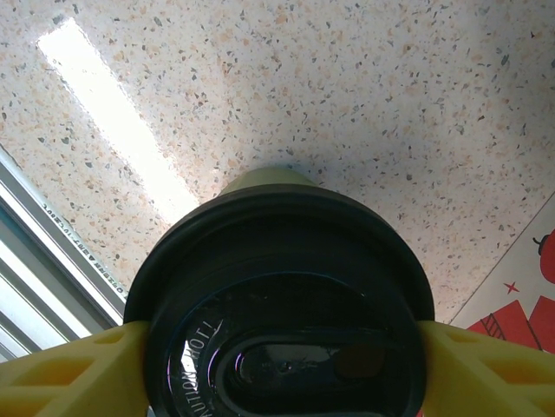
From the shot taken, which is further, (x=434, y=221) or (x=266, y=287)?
(x=434, y=221)

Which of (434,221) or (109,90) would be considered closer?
(109,90)

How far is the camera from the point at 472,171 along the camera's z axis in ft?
0.638

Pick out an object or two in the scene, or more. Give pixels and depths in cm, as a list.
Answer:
- round black plastic lid [277, 286]: 7.8 cm

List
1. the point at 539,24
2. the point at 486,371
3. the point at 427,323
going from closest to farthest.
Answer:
the point at 486,371 < the point at 427,323 < the point at 539,24

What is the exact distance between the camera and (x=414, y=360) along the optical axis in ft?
0.264

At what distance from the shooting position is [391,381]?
0.085m

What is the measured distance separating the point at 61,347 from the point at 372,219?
0.078m

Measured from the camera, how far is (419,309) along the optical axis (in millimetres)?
93

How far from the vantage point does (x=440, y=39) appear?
0.168m

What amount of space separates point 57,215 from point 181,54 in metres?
0.118

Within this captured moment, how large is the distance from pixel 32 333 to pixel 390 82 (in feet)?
0.900

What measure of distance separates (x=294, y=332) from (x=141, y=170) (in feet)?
0.474

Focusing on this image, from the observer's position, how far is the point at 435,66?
0.173m

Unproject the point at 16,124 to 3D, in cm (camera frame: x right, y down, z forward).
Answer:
(-13.9, -4.6, 17.8)

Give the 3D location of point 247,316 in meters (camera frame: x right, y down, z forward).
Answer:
(-0.007, 0.025, 0.080)

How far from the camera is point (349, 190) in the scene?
0.197m

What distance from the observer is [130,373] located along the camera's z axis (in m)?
0.076
